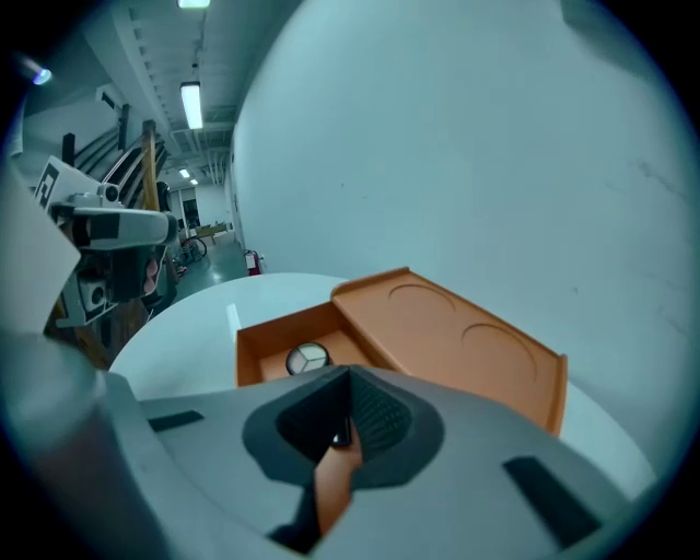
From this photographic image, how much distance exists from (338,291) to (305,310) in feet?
0.150

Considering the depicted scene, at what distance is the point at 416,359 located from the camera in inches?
4.88

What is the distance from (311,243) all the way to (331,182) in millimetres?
260

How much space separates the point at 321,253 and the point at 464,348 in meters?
0.533

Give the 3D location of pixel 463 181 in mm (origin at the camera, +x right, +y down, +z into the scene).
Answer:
(171, -154, 201)

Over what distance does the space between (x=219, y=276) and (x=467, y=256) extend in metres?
3.196

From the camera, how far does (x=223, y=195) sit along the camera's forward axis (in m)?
3.652

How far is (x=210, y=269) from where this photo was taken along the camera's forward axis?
8.402 ft

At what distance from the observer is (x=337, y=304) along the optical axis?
191 millimetres

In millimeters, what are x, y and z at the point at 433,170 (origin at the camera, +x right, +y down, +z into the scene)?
(138, -187, 228)

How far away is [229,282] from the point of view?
37.2 centimetres

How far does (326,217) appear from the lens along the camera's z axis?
1.650 ft

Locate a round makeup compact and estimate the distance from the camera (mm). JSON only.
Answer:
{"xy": [307, 358], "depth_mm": 174}

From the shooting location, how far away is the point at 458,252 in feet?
0.789

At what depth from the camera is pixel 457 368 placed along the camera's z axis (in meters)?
0.112

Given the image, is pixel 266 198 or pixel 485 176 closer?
pixel 485 176

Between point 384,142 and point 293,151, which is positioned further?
point 293,151

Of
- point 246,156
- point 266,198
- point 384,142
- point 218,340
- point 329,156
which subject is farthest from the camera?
point 246,156
